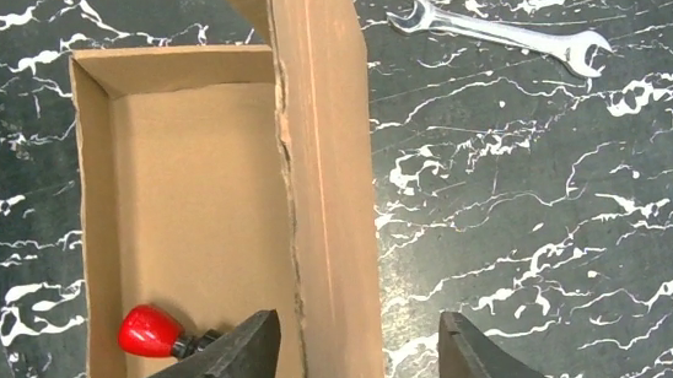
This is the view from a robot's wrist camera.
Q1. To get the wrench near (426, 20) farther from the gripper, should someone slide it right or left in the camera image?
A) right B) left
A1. A)

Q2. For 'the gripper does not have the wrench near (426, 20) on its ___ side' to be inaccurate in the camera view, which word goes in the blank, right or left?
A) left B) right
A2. B)

